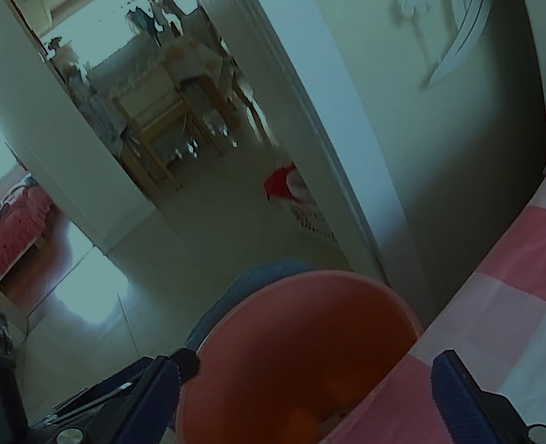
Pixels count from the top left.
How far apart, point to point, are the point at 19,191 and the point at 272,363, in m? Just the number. 4.24
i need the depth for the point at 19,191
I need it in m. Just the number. 3.51
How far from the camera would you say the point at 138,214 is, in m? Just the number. 2.22
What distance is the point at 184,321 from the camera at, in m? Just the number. 1.29
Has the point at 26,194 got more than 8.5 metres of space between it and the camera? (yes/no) no
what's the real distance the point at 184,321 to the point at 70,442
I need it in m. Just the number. 1.29
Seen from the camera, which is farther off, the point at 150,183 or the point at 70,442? point at 150,183
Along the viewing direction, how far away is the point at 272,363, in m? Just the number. 0.38
